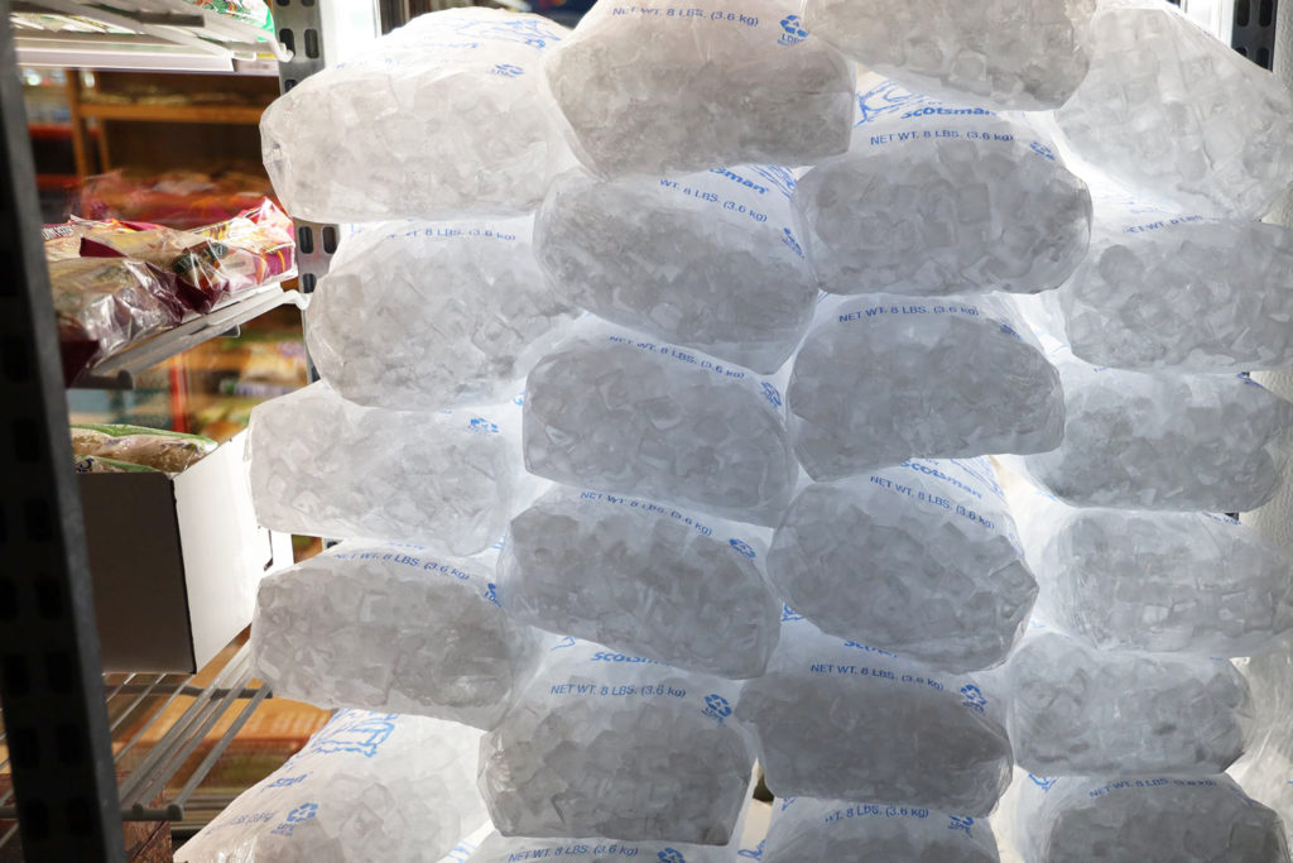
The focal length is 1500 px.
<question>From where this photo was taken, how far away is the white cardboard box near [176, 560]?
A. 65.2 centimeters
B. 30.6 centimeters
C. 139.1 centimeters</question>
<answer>C.</answer>
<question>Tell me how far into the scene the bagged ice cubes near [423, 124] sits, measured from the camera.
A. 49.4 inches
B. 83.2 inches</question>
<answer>A.</answer>
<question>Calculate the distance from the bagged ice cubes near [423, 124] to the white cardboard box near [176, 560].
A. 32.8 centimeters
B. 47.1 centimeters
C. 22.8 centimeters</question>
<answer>B.</answer>
